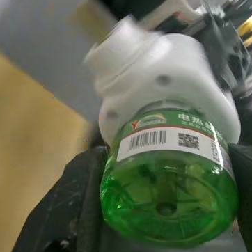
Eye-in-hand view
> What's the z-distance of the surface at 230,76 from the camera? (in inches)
That's 4.6 inches.
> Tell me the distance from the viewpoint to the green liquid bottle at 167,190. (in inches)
It's 2.9 inches away.
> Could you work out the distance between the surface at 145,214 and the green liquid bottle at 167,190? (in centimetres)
Straight line: 1.2 centimetres.
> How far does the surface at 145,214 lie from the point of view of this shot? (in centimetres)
Close to 8.0 centimetres.
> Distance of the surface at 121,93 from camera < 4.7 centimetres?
no
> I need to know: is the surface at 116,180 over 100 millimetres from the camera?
no
